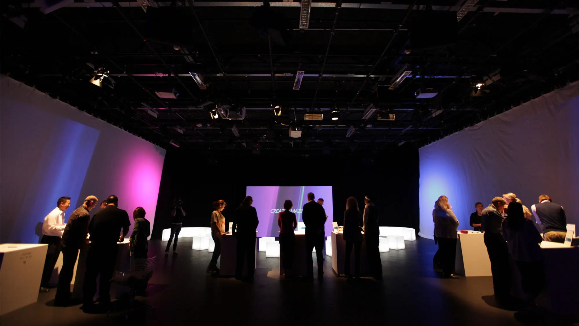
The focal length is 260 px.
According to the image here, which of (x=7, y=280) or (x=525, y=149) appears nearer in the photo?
(x=7, y=280)

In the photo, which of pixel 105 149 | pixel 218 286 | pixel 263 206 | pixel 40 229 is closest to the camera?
pixel 218 286

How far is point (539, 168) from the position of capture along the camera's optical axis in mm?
5516

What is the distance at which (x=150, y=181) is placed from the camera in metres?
9.88

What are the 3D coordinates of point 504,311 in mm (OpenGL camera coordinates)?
(2669, -1837, -3279)

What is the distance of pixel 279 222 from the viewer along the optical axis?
4.97m

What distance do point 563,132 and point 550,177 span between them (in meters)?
0.90

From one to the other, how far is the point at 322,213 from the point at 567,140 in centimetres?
479

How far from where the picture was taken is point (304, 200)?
1006 centimetres

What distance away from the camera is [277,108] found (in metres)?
6.36

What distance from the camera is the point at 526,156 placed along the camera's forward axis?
583 cm

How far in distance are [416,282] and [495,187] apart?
4.07m

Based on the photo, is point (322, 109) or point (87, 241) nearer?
point (87, 241)

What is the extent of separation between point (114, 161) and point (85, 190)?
4.71 ft

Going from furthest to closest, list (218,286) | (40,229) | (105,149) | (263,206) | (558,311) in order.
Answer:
(263,206), (105,149), (40,229), (218,286), (558,311)

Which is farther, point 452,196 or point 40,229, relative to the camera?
point 452,196

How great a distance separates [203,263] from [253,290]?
2.33 metres

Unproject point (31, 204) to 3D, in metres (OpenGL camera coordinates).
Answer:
(-5.04, -0.82, -5.17)

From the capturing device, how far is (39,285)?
3650 millimetres

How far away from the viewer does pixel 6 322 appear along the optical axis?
2945 mm

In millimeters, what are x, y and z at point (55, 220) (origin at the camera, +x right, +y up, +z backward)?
(-3822, -931, -4312)

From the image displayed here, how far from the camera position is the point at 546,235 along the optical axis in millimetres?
4156

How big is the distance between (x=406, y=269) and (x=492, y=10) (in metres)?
4.71
